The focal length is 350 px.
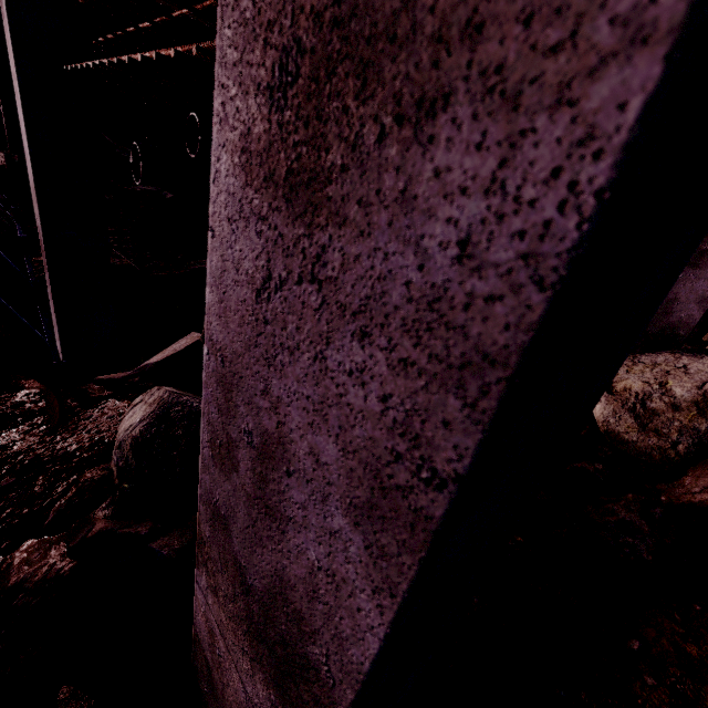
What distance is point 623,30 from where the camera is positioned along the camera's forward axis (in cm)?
20

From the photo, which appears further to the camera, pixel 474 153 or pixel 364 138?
pixel 364 138

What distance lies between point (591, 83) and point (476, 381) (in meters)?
0.21

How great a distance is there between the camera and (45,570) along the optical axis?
156 cm

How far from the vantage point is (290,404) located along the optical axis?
53cm

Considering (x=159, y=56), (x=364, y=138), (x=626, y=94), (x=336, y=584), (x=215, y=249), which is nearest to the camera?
(x=626, y=94)

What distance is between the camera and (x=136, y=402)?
81.0 inches

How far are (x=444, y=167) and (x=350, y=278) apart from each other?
0.15 metres

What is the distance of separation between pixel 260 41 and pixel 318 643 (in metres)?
0.89

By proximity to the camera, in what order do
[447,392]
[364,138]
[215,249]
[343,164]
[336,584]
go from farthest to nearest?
1. [215,249]
2. [336,584]
3. [343,164]
4. [364,138]
5. [447,392]

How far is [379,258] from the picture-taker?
1.18ft

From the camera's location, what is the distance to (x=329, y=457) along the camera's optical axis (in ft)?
1.58

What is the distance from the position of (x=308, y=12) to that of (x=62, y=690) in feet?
6.46

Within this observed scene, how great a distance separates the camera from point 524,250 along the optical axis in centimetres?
26

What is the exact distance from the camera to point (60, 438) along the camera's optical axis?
7.49 ft

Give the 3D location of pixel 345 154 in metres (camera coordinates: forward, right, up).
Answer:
(0.37, -0.01, 0.21)

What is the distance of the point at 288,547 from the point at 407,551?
0.98 feet

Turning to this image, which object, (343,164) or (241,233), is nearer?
(343,164)

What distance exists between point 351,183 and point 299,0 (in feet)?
0.72

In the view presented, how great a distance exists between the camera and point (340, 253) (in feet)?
1.32

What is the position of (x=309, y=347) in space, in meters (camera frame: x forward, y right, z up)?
(0.48, -0.06, 0.01)

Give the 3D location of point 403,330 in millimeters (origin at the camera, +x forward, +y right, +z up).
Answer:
(353, 49, 24)

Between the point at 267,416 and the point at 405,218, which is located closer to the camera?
the point at 405,218
